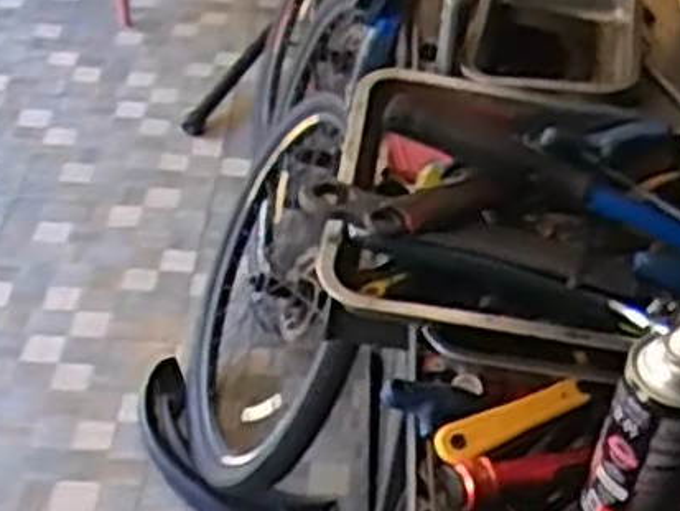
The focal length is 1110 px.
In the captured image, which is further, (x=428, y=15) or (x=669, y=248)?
(x=428, y=15)

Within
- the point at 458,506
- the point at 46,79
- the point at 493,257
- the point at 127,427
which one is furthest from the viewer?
the point at 46,79

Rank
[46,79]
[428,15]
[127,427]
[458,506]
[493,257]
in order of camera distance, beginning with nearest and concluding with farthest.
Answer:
[458,506], [493,257], [428,15], [127,427], [46,79]

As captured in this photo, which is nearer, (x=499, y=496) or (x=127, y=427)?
(x=499, y=496)

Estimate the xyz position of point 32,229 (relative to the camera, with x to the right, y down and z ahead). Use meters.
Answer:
(-0.632, -0.053, 2.380)

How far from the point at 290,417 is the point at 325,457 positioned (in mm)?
301

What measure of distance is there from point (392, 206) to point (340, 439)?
1.110 meters

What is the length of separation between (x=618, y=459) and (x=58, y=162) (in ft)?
6.646

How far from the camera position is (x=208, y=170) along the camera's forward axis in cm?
255.6

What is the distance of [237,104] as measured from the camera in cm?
264.4

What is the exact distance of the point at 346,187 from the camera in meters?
0.871

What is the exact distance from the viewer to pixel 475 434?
30.76 inches

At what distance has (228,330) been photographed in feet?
6.508

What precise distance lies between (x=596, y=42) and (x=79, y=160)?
1504 millimetres

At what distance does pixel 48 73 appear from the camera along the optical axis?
9.147ft

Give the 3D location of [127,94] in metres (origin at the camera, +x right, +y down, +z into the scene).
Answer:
(-0.515, -0.394, 2.796)

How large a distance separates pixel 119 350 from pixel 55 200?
51.1cm

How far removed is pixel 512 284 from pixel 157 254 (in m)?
1.532

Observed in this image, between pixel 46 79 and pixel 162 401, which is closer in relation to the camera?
pixel 162 401

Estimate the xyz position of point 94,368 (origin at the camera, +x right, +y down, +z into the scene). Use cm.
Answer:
(-43.8, 20.4, 205.5)

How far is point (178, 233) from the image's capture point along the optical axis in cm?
231.2

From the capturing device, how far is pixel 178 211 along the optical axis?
238.6 cm

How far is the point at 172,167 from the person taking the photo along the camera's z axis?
2.545m
